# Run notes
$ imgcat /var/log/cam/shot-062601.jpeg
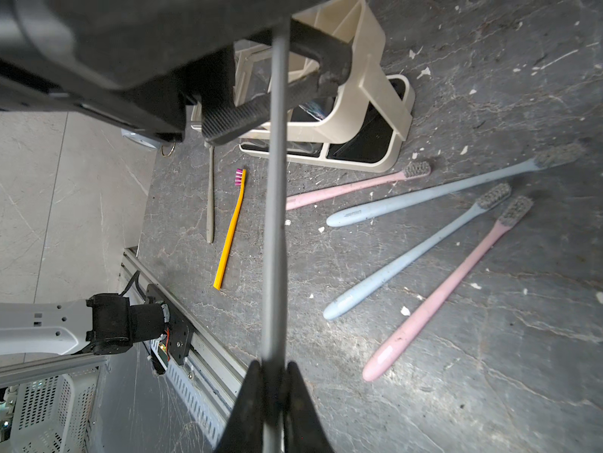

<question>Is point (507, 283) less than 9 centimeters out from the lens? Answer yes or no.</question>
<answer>No</answer>
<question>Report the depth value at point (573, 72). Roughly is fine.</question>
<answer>19 centimeters</answer>
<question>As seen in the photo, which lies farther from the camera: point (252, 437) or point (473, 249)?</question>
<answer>Point (473, 249)</answer>
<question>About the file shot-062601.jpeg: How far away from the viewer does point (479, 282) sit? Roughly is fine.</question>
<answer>21 centimeters</answer>
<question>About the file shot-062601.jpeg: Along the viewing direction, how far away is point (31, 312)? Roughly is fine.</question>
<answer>30 centimeters</answer>
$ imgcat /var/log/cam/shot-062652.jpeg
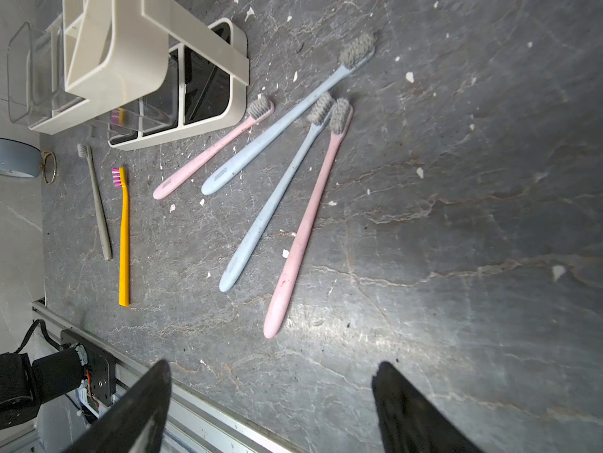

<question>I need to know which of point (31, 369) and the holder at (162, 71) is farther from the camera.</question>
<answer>Point (31, 369)</answer>
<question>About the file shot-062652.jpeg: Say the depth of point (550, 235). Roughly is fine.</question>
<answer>14 centimeters</answer>
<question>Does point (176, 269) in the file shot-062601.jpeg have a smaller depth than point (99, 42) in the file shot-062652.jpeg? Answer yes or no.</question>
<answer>No</answer>
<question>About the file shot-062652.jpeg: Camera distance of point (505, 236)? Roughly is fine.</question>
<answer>15 centimeters</answer>
